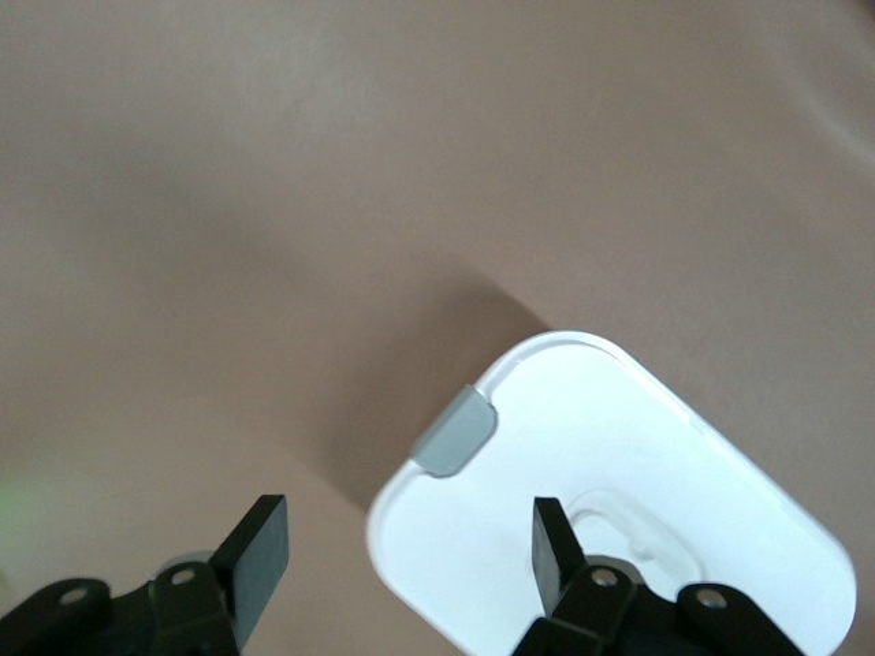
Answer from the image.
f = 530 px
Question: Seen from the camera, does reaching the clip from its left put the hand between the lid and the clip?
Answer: no

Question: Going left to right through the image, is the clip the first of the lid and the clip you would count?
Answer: yes

